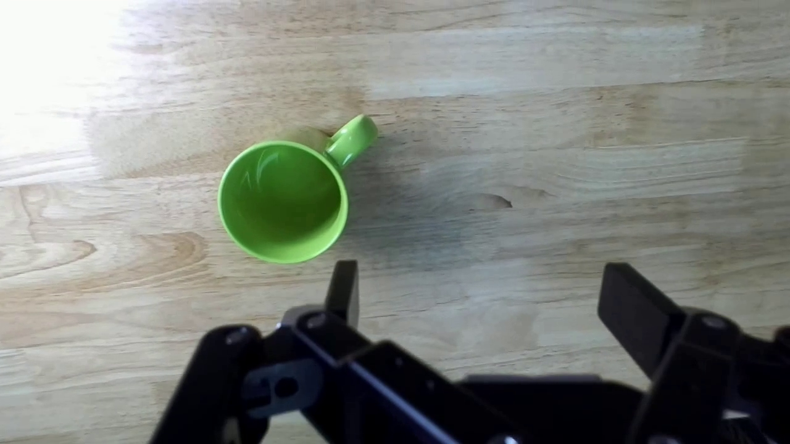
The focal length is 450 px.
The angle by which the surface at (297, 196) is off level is 6°.
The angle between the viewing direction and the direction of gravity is 19°.
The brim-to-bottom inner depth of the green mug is 0.093 metres.
